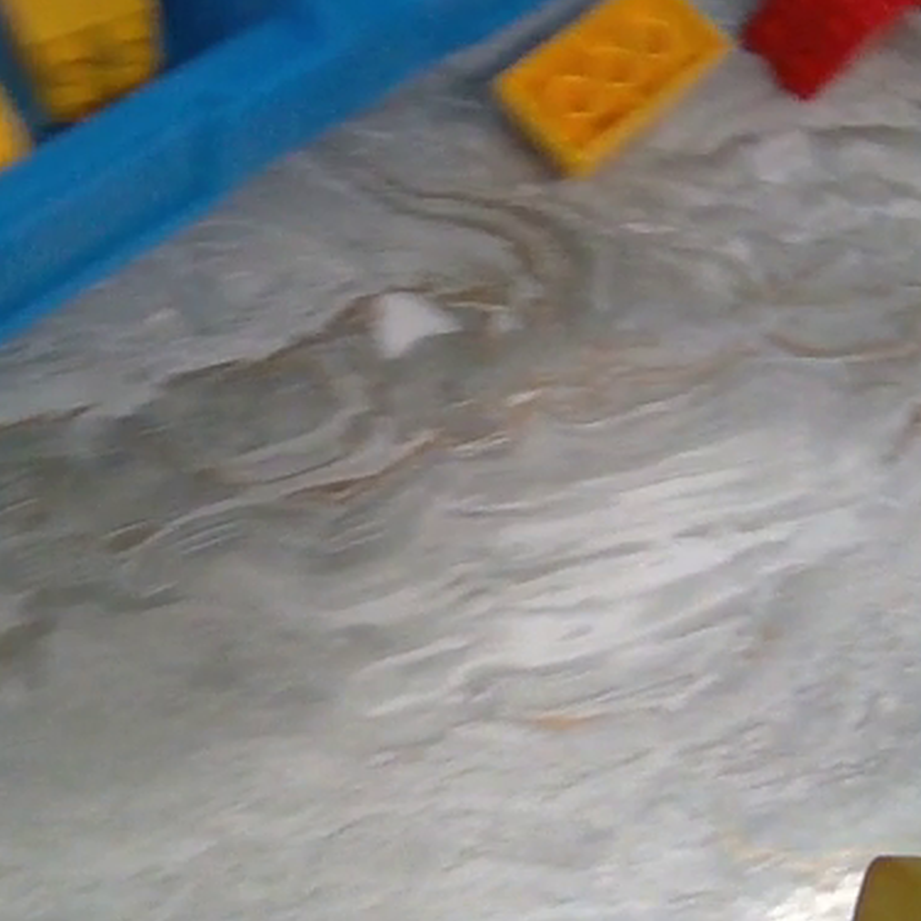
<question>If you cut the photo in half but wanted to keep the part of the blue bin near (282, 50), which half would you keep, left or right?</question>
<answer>left</answer>
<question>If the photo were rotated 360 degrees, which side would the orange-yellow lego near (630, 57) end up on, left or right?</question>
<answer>right</answer>
